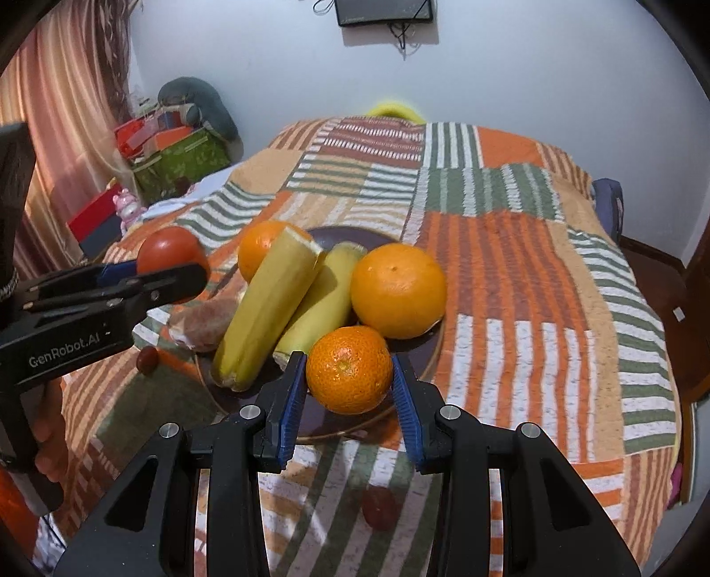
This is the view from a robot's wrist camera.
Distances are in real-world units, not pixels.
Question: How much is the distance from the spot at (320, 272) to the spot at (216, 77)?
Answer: The distance from the spot at (320, 272) to the spot at (216, 77) is 162.4 centimetres.

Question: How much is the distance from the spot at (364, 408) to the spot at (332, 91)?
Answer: The distance from the spot at (364, 408) to the spot at (332, 91) is 136.9 centimetres.

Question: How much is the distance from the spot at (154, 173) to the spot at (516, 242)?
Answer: The distance from the spot at (154, 173) to the spot at (516, 242) is 162.8 centimetres.

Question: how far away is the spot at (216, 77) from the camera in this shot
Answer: Along the camera's viewing axis, the spot at (216, 77) is 103.8 centimetres out.

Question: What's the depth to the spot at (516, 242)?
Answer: The distance between the camera and the spot at (516, 242) comes out to 25.7 centimetres.

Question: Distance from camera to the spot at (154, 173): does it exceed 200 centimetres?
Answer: nope

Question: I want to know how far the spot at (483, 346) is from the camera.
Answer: The range from the camera to the spot at (483, 346) is 17.6 centimetres.

